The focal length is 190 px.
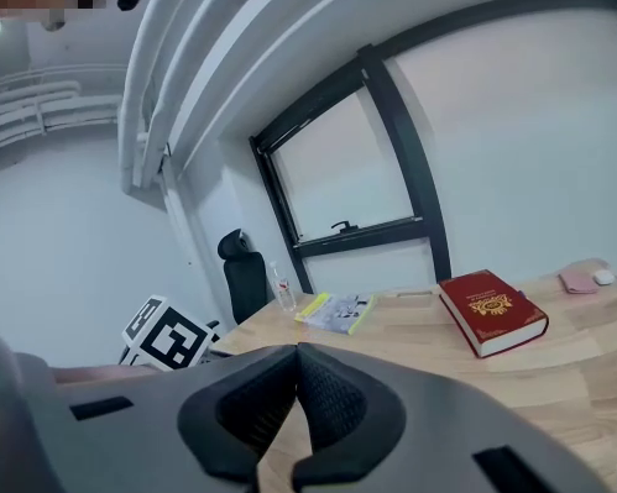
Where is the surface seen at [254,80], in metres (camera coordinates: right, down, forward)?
(-0.276, -0.879, 0.777)

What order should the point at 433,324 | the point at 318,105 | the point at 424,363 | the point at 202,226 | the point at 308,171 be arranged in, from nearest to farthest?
the point at 424,363, the point at 433,324, the point at 318,105, the point at 308,171, the point at 202,226

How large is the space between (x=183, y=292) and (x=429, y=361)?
1.957 meters

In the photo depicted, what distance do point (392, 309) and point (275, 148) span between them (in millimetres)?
1183

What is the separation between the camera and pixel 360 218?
1051 mm

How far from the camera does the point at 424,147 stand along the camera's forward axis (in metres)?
0.719

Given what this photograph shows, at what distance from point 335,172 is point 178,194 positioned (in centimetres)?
129.8

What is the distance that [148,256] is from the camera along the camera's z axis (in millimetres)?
1432

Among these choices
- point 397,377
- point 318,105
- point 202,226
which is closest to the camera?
point 397,377

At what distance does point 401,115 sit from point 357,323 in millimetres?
854

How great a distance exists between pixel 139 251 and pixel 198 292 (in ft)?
2.296

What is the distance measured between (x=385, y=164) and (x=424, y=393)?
101.1cm

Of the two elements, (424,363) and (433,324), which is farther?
(433,324)

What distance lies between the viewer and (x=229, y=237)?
1.166 m

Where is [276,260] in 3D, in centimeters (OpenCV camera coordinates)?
(-22.1, 9.3, 126.1)

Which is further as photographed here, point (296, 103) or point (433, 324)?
point (296, 103)

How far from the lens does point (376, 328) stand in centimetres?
50.1

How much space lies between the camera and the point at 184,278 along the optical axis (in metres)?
1.614

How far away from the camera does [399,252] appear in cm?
96.1

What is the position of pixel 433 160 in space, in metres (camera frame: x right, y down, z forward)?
(0.559, -0.388, 0.712)

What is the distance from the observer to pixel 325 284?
135.6 centimetres

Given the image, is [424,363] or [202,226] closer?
[424,363]

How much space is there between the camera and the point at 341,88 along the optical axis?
0.794 m
